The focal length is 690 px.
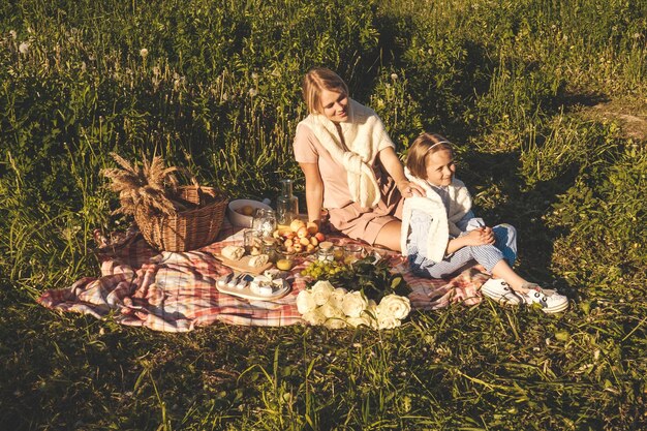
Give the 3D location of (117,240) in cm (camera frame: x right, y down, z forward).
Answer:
(-162, 19, 545)

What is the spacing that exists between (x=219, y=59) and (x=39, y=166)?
8.08ft

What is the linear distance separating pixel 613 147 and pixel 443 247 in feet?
8.84

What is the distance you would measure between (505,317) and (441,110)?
361 cm

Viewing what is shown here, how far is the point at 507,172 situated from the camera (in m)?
6.74

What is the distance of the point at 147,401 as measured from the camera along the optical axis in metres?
3.85

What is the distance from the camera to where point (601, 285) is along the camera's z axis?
503 centimetres

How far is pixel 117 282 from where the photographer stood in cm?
497

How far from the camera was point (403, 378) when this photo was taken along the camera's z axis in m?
4.01

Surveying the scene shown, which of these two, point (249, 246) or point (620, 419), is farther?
point (249, 246)

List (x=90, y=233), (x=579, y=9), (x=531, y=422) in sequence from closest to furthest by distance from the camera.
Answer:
(x=531, y=422) → (x=90, y=233) → (x=579, y=9)

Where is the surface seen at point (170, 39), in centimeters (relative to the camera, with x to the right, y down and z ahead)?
(-169, -194, 766)

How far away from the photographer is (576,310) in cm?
468

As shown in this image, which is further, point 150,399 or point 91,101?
point 91,101

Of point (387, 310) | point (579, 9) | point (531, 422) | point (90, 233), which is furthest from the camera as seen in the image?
point (579, 9)

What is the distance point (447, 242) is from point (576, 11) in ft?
18.7

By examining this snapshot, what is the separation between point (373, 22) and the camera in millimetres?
8906

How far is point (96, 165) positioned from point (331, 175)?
1.99 meters

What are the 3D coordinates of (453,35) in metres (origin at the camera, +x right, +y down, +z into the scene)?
(1.54, -2.13, 8.24)

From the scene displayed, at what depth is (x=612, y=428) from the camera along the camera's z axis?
3.69 m

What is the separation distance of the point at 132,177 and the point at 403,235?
2.08 metres

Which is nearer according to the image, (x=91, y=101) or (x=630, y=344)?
(x=630, y=344)

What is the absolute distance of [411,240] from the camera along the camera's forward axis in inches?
203
